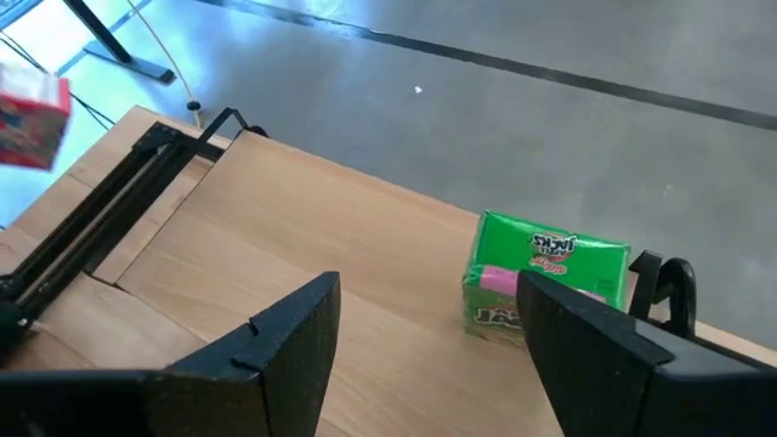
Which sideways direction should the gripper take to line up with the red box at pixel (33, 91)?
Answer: Left
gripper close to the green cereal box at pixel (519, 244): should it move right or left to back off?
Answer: Left
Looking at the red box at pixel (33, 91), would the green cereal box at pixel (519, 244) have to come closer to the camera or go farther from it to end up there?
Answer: Farther
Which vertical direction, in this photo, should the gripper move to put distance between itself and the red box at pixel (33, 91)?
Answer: Down
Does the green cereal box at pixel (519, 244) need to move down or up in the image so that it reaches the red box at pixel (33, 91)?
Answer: Up
